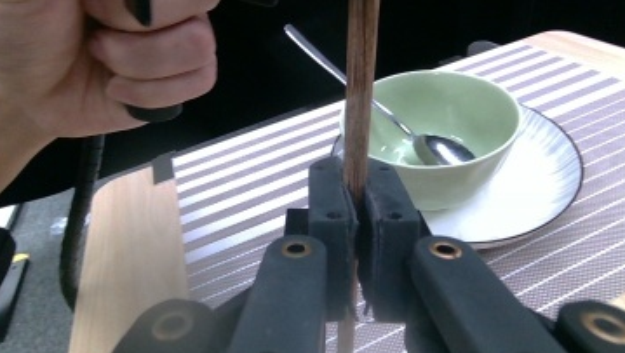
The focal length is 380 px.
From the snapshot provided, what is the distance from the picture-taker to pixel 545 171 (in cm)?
28.1

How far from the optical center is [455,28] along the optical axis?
1.495 meters

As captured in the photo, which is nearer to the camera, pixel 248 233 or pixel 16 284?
pixel 248 233

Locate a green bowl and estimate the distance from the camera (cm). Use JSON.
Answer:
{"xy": [453, 122], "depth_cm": 30.4}

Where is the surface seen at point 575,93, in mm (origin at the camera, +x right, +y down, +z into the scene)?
(264, -84, 372)

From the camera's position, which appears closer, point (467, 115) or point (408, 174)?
point (408, 174)

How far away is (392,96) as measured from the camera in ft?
1.020

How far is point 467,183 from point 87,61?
0.691 feet

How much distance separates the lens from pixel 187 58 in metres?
0.152

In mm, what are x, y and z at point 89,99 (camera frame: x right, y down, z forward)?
(-98, -34, 165)

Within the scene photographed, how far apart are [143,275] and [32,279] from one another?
1.232 meters

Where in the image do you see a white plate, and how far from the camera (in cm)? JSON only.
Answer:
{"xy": [531, 185], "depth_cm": 28.0}

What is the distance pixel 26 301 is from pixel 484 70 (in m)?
1.378

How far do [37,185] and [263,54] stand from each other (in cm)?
84.6

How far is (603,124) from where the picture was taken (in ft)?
1.083

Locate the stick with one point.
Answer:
(362,63)

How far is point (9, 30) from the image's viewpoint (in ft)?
0.421

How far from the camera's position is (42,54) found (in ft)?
0.457

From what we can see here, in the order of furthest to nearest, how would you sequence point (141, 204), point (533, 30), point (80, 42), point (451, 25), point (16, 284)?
point (451, 25) > point (533, 30) > point (16, 284) > point (141, 204) > point (80, 42)

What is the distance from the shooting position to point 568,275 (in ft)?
0.755

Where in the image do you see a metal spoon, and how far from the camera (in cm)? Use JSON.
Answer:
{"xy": [434, 145], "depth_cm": 28.5}
